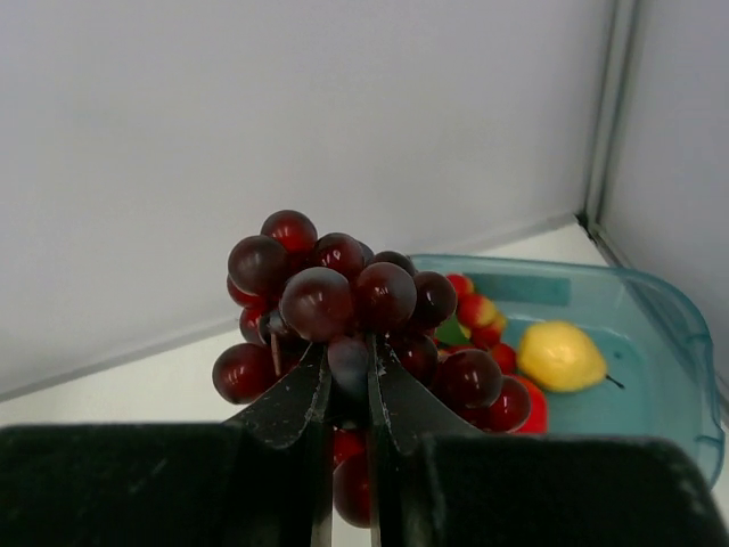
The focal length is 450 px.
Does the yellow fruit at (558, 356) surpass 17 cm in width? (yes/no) No
